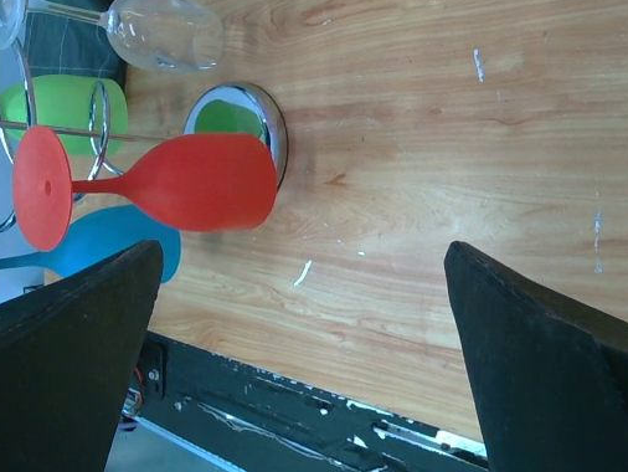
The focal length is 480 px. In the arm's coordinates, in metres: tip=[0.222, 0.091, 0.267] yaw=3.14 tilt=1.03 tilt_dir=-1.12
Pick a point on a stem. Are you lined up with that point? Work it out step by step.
Stem: pixel (37, 6)
Going straight down, the gripper lands at: (517, 220)
Gap right in the picture ≈ -0.264 m
Gap up in the picture ≈ 0.149 m
Picture right, in the arm's axes = (cos(yaw), sin(yaw)) = (cos(3.14), sin(3.14)) = (-1.000, 0.002)
Picture up, in the arm's axes = (-sin(yaw), cos(yaw)) = (-0.002, -1.000)
Move = gap right × picture right + gap up × picture up = -0.264 × (-1.000, 0.002) + 0.149 × (-0.002, -1.000) = (0.264, -0.150) m
New position = tip + move = (0.222, 0.091) + (0.264, -0.150) = (0.486, -0.059) m
Distance to move = √(0.264² + (-0.150)²) = 0.304 m
Lined up (within 0.02 m)? 0.304 ≥ 0.02, so no
